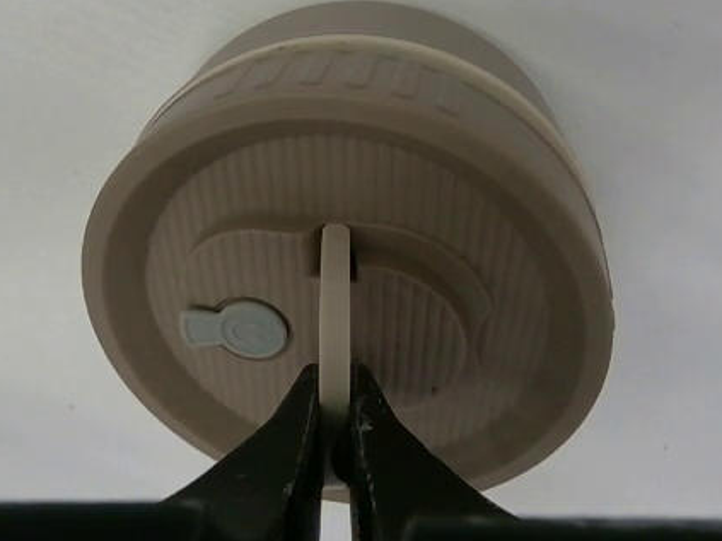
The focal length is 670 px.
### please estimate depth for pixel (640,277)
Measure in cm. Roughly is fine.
Somewhere near 21 centimetres.

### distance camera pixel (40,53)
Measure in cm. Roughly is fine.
The depth is 18 centimetres.

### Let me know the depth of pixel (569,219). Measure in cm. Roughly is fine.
12 centimetres, roughly.

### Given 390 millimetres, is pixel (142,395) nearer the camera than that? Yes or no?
yes

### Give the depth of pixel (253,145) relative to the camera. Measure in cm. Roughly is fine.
13 centimetres.

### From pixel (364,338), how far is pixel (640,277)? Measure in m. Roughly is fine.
My estimate is 0.11 metres.

